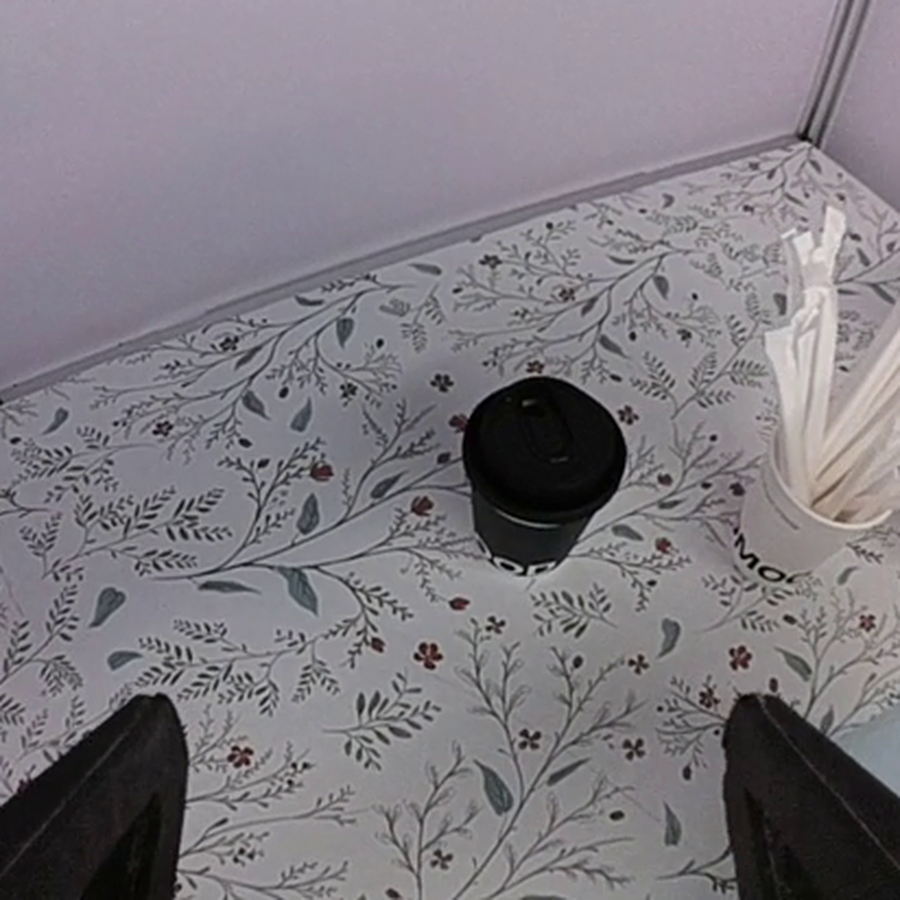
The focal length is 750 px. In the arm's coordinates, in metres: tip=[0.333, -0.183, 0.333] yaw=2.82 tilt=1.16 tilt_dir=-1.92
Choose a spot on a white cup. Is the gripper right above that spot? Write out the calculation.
White cup: at (787, 540)
Spot straight below the gripper: (417, 860)
Offset right in the picture ≈ 0.214 m
Offset up in the picture ≈ 0.165 m
Picture right, in the arm's axes = (cos(yaw), sin(yaw)) = (cos(2.82), sin(2.82)) = (-0.949, 0.316)
Picture up, in the arm's axes = (-sin(yaw), cos(yaw)) = (-0.316, -0.949)
Move = offset right * picture right + offset up * picture up = 0.214 * (-0.949, 0.316) + 0.165 * (-0.316, -0.949) = (-0.255, -0.089) m
Target = tip + move = (0.333, -0.183) + (-0.255, -0.089) = (0.078, -0.272) m
Distance to move = sqrt((-0.255)^2 + (-0.089)^2) = 0.270 m
Lined up (within 0.02 m)? 0.270 >= 0.02, so no
